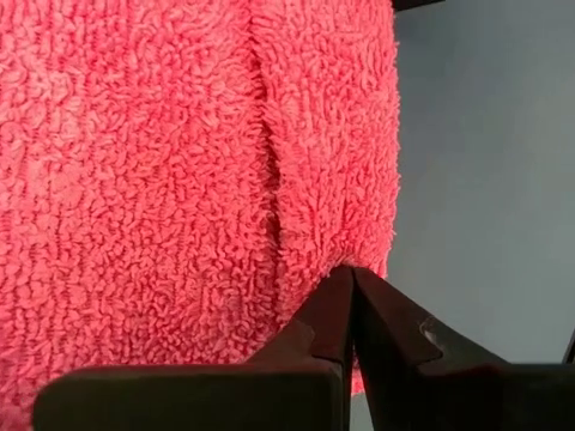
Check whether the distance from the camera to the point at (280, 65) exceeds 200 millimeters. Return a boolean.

False

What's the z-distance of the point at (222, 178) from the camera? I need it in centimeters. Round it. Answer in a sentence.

Along the camera's viewing axis, the point at (222, 178) is 10 centimeters out.

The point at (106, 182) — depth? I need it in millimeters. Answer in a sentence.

The point at (106, 182) is at a depth of 90 millimeters.

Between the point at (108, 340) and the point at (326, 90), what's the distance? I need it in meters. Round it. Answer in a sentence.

The segment joining the point at (108, 340) and the point at (326, 90) has a length of 0.08 meters.

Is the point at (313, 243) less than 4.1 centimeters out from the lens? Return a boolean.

False

